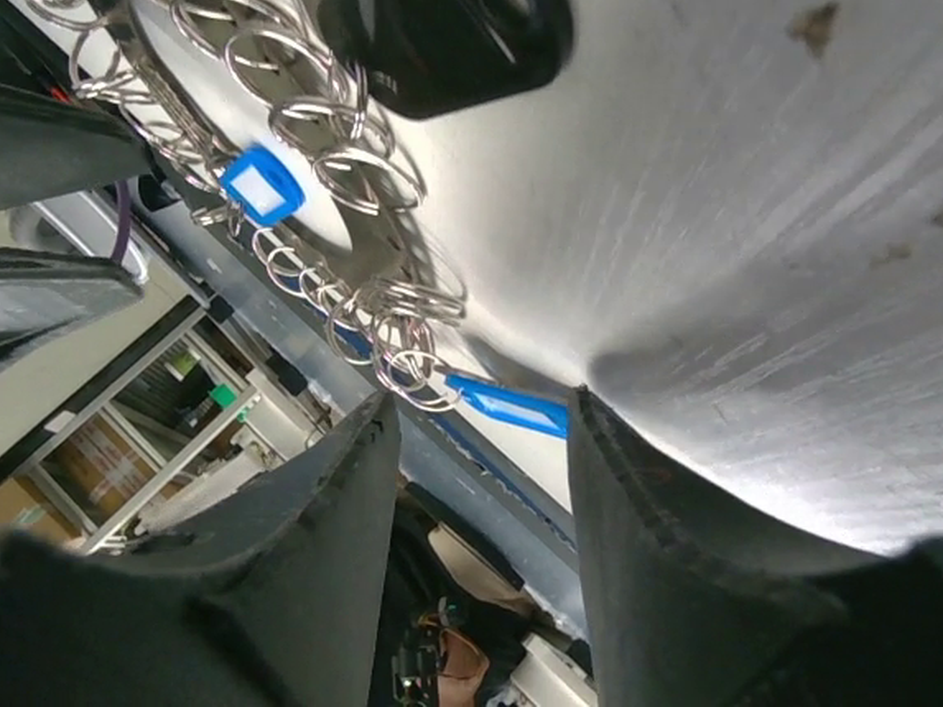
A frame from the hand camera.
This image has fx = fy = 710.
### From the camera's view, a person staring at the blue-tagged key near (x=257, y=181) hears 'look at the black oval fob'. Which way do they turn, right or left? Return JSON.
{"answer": "right"}

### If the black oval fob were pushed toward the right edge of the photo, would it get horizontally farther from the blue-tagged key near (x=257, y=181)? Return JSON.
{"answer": "yes"}

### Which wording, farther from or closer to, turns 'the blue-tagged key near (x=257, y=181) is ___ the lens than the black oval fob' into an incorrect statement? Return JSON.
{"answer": "closer to"}

